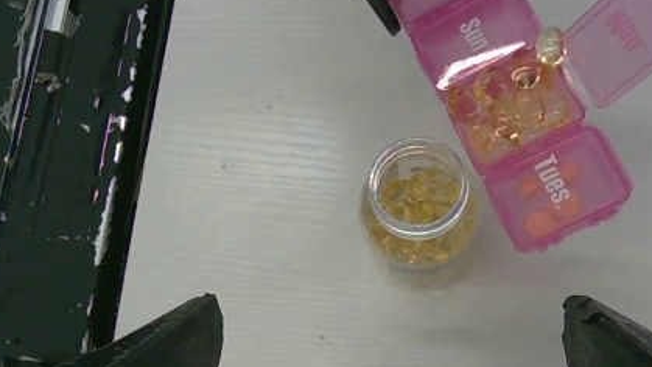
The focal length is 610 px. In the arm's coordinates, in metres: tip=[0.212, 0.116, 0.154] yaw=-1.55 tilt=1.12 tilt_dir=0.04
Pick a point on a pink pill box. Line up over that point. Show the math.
Pink pill box: at (551, 171)
Spot straight below the gripper: (406, 344)
Offset right in the picture ≈ 0.047 m
Offset up in the picture ≈ 0.045 m
Picture right, in the arm's axes = (cos(yaw), sin(yaw)) = (cos(-1.55), sin(-1.55)) = (0.021, -1.000)
Picture up, in the arm's axes = (-sin(yaw), cos(yaw)) = (1.000, 0.021)
Move = offset right * picture right + offset up * picture up = 0.047 * (0.021, -1.000) + 0.045 * (1.000, 0.021) = (0.046, -0.046) m
Goal = tip + move = (0.212, 0.116) + (0.046, -0.046) = (0.258, 0.070) m
Distance to move = sqrt(0.046^2 + (-0.046)^2) = 0.065 m
Already lined up (within 0.02 m)? 0.065 >= 0.02, so no
